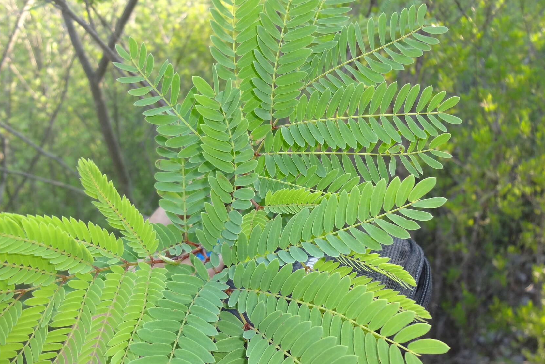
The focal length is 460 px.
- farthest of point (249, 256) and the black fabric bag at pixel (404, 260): the black fabric bag at pixel (404, 260)
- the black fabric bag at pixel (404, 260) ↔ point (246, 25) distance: 21.6 centimeters
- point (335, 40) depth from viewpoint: 30.7 centimeters
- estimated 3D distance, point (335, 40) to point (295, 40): 3.1 centimeters
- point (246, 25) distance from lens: 29.2 centimeters
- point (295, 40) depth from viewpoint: 29.4 centimeters
